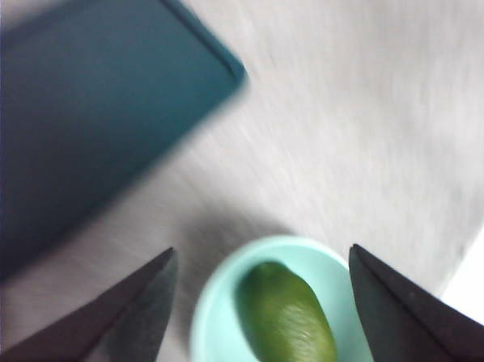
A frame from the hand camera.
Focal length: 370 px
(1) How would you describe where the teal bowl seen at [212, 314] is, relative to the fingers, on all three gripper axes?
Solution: left: 1.5 inches / down: 4.5 inches / forward: 3.9 inches
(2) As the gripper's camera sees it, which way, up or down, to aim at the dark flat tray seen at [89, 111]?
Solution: up
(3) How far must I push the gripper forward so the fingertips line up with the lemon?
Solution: This photo doesn't show any lemon.
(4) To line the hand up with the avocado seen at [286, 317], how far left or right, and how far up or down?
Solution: right: 0.5 inches / down: 3.8 inches
